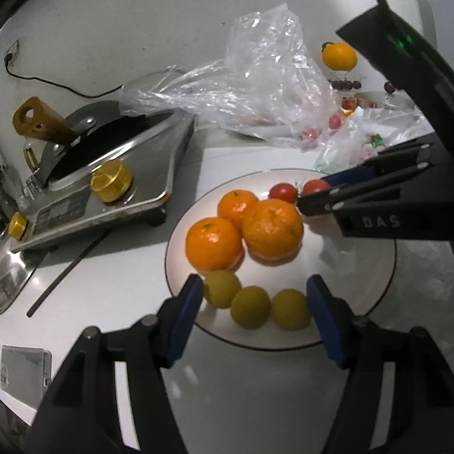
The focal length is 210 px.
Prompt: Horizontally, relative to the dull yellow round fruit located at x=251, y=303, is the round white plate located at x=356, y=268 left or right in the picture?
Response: right

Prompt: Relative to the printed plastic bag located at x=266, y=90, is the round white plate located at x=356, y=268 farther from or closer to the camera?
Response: closer

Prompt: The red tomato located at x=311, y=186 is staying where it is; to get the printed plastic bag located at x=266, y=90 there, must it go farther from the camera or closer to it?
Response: closer

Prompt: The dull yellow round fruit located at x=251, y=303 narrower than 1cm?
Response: no

